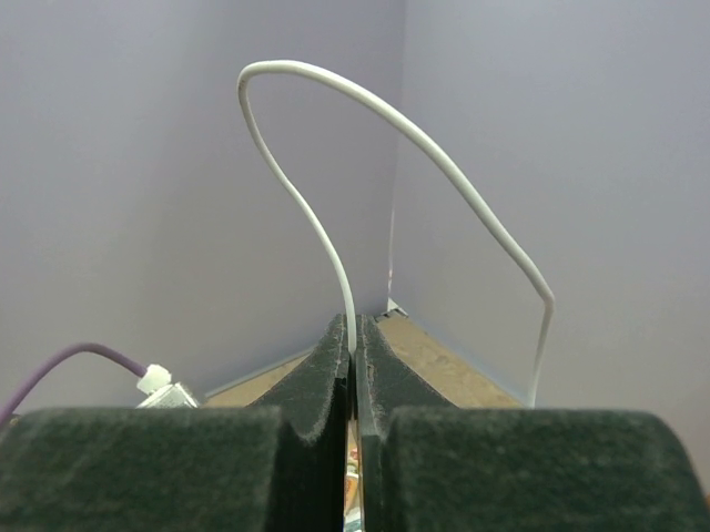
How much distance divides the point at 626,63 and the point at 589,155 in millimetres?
104

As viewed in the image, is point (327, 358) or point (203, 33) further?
point (203, 33)

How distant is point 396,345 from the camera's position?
2.927ft

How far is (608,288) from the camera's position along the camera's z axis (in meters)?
0.596

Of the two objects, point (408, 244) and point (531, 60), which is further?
point (408, 244)

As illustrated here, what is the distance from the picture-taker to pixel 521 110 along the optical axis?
2.053 feet

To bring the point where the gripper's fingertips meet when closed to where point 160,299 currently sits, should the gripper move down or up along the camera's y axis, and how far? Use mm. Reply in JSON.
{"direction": "down", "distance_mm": 33}

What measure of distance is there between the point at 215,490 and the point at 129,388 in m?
0.809

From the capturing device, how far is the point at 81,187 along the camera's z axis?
23.31 inches

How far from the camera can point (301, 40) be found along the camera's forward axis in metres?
0.676

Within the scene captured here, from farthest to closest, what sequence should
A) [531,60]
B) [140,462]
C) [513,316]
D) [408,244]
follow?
[408,244] → [513,316] → [531,60] → [140,462]

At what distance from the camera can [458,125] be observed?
724 mm

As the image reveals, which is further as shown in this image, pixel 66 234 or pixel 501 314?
pixel 501 314

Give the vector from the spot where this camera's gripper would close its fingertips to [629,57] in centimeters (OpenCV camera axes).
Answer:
(28.7, -23.6, 35.0)

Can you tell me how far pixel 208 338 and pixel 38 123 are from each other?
39.4 cm

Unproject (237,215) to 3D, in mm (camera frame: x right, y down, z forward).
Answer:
(-178, -76, 735)

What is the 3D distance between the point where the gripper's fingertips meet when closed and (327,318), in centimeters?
79.4

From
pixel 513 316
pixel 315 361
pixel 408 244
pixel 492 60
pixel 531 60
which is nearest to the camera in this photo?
pixel 315 361

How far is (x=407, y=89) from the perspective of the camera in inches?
31.09

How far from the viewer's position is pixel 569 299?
25.49 inches

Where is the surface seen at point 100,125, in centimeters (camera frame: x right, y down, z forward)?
(-30.5, -16.8, 57.7)

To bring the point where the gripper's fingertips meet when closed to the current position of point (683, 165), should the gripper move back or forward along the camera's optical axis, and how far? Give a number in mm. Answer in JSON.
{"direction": "forward", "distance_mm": 337}

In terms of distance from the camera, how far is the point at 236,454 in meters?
0.032

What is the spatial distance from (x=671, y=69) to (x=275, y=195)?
1.734ft

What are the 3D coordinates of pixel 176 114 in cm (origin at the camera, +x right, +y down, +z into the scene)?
(-22.9, -19.5, 62.3)

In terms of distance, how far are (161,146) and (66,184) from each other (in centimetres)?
12.2

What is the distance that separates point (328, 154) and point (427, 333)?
15.09 inches
